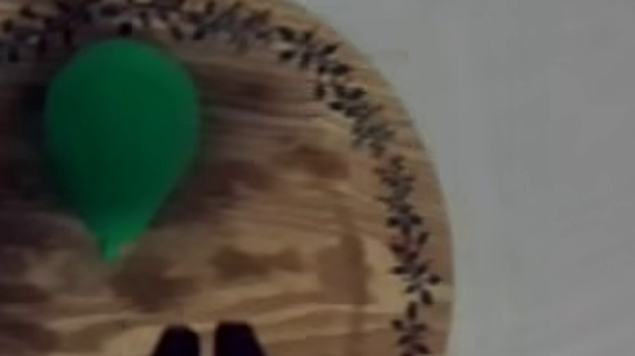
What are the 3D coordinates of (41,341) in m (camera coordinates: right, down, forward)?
(-0.121, 0.073, 0.306)

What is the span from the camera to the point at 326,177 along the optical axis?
347 millimetres

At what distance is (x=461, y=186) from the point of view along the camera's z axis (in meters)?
0.380

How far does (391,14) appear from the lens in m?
0.358

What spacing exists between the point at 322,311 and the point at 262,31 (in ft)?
0.440

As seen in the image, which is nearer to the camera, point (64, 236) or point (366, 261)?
point (64, 236)

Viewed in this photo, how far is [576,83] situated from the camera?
40.4cm

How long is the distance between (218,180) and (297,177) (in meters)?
0.037

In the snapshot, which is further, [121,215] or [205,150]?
[205,150]

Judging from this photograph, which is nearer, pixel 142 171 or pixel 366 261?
pixel 142 171

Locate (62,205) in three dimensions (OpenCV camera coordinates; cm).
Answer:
(-10.9, 1.2, 30.7)

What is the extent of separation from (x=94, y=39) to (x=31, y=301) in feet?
0.384

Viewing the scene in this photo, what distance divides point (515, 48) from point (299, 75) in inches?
5.03

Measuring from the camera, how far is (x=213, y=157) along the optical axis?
330 millimetres

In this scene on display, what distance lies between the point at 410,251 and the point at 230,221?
3.56 inches

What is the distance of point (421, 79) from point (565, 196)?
0.373ft

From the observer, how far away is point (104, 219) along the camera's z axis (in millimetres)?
277

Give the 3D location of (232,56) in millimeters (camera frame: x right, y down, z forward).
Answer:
(-37, -54, 325)

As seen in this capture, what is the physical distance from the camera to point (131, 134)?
10.35 inches

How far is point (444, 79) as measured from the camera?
14.63 inches

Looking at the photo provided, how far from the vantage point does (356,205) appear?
0.352 m

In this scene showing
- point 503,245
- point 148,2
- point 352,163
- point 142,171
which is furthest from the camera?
point 503,245

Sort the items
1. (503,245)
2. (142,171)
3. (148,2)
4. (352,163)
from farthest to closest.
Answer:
(503,245) > (352,163) > (148,2) > (142,171)
